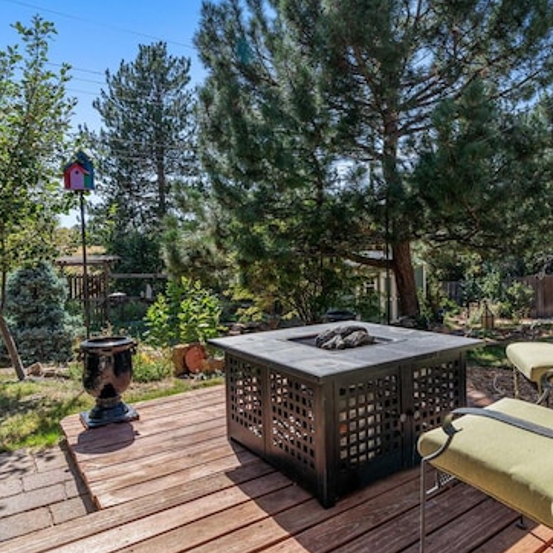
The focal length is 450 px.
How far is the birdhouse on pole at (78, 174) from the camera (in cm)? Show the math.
Endpoints: (80, 151), (80, 192)
True span ~ 35.8 cm
Span in the image = 192 - 151 = 41 px
Depth = focal length * true span / span in the image = 450 * 35.8 / 41 = 392.9 cm
